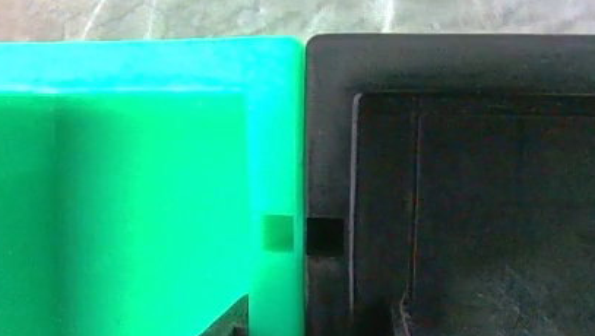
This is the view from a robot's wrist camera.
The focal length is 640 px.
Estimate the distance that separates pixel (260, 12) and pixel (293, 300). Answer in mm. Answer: The direct distance between pixel (260, 12) and pixel (293, 300) works out to 111 mm.
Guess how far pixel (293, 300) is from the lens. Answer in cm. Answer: Pixel (293, 300) lies at roughly 11 cm from the camera.
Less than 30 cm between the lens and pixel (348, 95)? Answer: Yes
